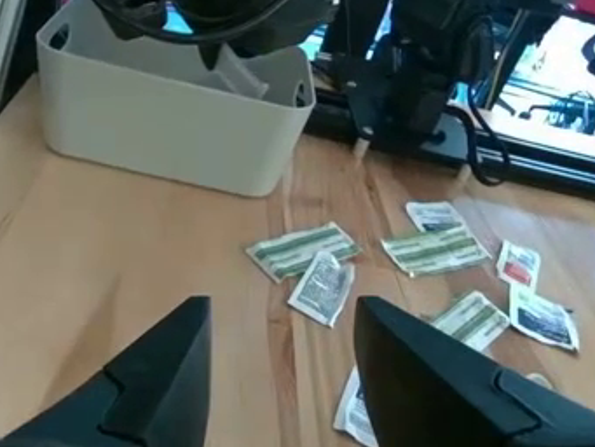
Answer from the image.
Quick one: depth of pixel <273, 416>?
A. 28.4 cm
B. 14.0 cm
A.
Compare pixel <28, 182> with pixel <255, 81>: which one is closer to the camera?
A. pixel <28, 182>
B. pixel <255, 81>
A.
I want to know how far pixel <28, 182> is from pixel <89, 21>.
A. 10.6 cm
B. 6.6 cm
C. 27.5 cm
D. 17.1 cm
D.
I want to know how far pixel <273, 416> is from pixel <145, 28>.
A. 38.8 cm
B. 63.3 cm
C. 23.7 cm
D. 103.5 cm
C.
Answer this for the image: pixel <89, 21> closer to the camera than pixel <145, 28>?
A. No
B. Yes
A.
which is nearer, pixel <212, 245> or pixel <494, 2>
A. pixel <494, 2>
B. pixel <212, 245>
B.
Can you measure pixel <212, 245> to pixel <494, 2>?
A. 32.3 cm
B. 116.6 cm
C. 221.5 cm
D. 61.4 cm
A.
